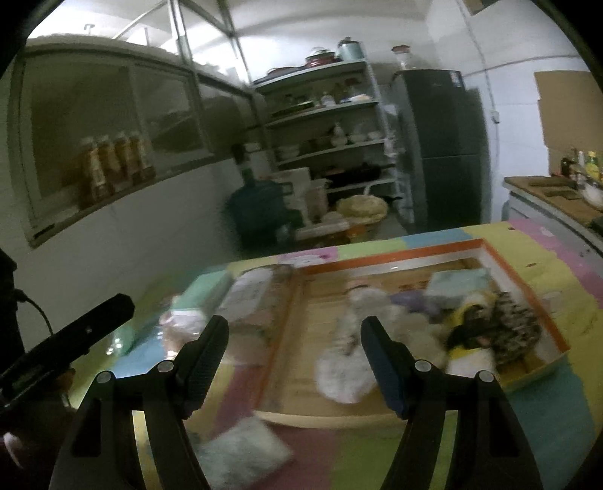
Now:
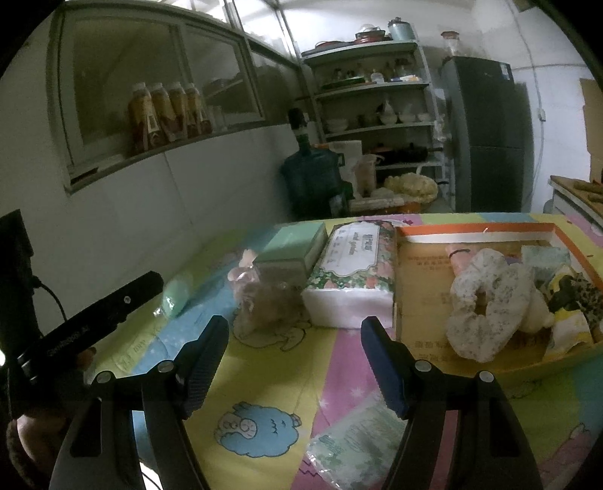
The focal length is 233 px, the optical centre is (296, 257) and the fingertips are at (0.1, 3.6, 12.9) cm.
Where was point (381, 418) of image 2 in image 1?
[244, 442]
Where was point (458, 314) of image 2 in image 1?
[327, 356]
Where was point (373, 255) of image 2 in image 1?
[256, 303]
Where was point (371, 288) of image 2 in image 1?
[244, 335]
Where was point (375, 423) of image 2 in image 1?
[238, 444]
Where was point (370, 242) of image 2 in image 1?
[258, 290]
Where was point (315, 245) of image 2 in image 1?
[215, 294]
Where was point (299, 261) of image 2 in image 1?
[200, 310]
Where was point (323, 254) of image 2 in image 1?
[222, 302]
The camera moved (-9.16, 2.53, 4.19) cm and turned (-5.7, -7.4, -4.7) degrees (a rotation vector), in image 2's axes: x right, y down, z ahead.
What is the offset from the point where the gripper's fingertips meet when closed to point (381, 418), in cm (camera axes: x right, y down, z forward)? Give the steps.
Same point in image 1: (244, 442)
Lens distortion: too large to triangulate
Depth by eye ≈ 11.8 cm
Right of the camera ≈ 5.6 cm
Down from the camera ≈ 10.6 cm
Offset = (right, down, depth) - fingertips = (5.6, 10.6, 11.8) - (0.1, 3.6, 12.9) = (5.5, 7.0, -1.1) cm
Between the fingers? no
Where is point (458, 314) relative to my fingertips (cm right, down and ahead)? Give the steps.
Same point in image 1: (327, 356)
Lens distortion: too large to triangulate
Depth by eye ≈ 16.2 cm
Right of the camera ≈ 14.0 cm
Down from the camera ≈ 4.9 cm
Offset = (right, down, depth) - fingertips = (14.0, 4.9, 16.2) - (0.1, 3.6, 12.9) = (13.9, 1.3, 3.3) cm
Between the fingers? no
